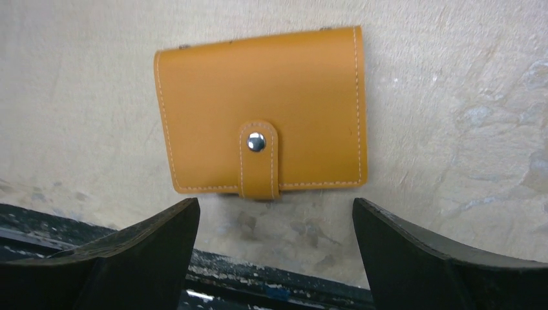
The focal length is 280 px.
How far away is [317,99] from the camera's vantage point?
131 mm

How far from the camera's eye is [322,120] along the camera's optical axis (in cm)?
13.2

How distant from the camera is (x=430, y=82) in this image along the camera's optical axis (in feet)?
0.45

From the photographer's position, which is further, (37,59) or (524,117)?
(37,59)

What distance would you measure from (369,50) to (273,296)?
0.499 feet

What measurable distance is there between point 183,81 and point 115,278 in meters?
0.10

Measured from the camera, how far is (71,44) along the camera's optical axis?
0.17m

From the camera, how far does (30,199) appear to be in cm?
19.7

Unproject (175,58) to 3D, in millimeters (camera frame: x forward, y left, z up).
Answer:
(140, 52, 50)

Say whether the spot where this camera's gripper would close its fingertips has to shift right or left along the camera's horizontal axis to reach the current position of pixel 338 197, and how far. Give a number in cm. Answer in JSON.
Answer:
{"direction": "right", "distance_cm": 3.5}

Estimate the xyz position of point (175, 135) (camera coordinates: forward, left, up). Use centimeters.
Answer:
(14.7, 5.4, 1.2)

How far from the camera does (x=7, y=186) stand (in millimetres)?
199

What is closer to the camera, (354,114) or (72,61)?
(354,114)

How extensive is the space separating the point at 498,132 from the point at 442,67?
4.1 cm

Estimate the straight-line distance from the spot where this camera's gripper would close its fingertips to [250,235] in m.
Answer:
0.03

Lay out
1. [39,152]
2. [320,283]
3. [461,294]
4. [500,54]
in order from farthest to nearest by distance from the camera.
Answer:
[39,152], [320,283], [500,54], [461,294]

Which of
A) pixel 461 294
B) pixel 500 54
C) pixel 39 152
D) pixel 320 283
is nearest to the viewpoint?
pixel 461 294

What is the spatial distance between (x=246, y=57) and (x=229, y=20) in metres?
0.03

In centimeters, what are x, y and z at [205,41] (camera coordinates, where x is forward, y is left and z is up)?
(15.3, 4.0, 6.5)

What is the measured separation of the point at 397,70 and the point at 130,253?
13.6 cm

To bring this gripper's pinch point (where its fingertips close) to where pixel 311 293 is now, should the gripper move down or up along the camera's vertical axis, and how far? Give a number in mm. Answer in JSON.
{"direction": "down", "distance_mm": 55}

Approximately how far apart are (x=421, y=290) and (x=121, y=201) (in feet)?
0.58

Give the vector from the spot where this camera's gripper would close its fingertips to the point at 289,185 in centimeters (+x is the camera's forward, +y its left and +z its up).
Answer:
(-0.7, -0.7, 1.3)

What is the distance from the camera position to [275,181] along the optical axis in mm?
140

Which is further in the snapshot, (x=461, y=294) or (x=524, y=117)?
(x=524, y=117)

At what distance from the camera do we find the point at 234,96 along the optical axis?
137 millimetres

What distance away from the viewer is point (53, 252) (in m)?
0.20
